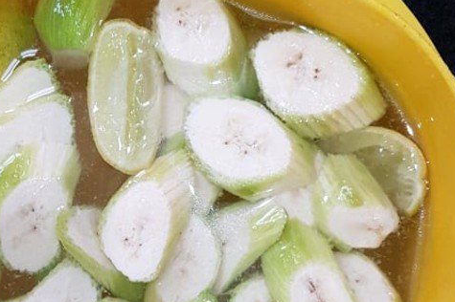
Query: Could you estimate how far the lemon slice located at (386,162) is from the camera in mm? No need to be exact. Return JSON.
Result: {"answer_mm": 412}
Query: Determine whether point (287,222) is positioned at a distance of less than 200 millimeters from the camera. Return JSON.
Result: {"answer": false}
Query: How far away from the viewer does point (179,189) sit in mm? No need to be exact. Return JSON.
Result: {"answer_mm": 407}
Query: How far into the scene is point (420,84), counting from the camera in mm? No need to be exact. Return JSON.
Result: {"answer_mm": 399}
